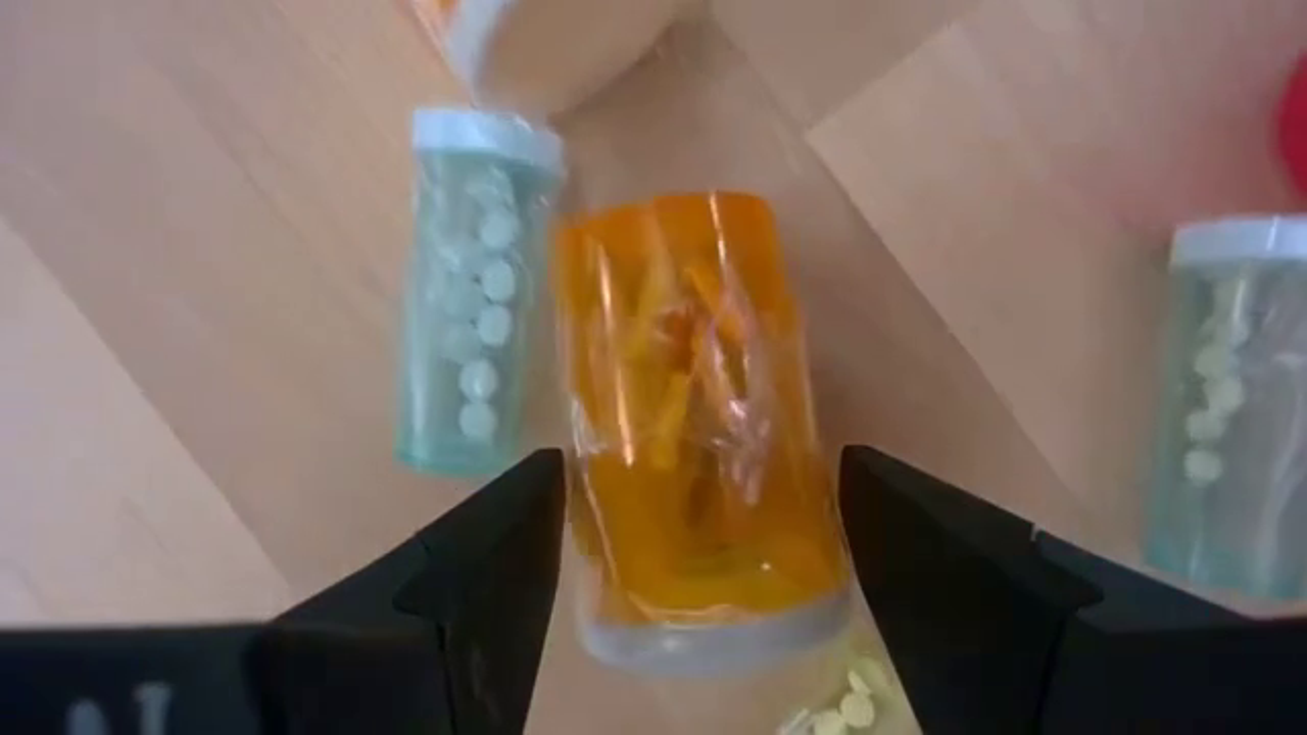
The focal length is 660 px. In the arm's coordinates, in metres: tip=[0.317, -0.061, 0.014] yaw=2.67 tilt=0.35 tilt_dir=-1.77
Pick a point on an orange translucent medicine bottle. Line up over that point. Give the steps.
Orange translucent medicine bottle: pixel (705, 521)
Spot straight below the gripper: (718, 477)
Offset right in the picture ≈ -0.002 m
Offset up in the picture ≈ -0.005 m
Picture right, in the arm's axes = (cos(yaw), sin(yaw)) = (cos(2.67), sin(2.67)) = (-0.891, 0.454)
Picture up, in the arm's axes = (-sin(yaw), cos(yaw)) = (-0.454, -0.891)
Move = offset right × picture right + offset up × picture up = -0.002 × (-0.891, 0.454) + (-0.005) × (-0.454, -0.891) = (0.004, 0.004) m
Target = tip + move = (0.317, -0.061) + (0.004, 0.004) = (0.321, -0.057) m
Distance to move = √(0.004² + 0.004²) = 0.006 m
Lined up already (within 0.02 m)? 0.006 < 0.02, so yes
